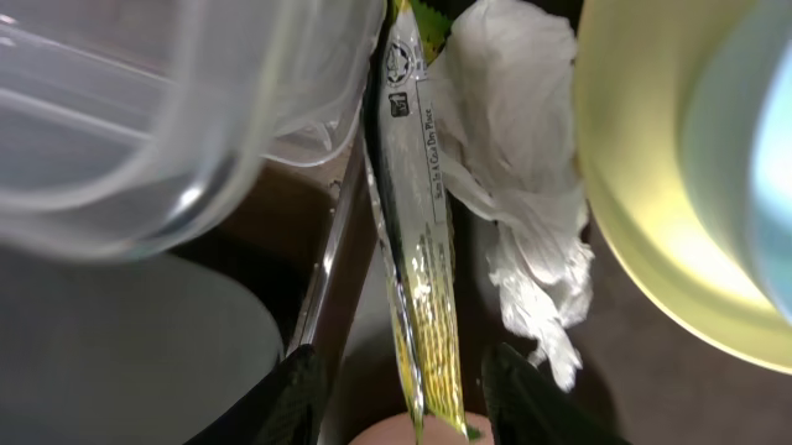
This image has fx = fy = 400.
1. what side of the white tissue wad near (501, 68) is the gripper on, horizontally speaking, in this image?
left
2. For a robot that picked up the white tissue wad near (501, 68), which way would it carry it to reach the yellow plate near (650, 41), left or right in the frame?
right
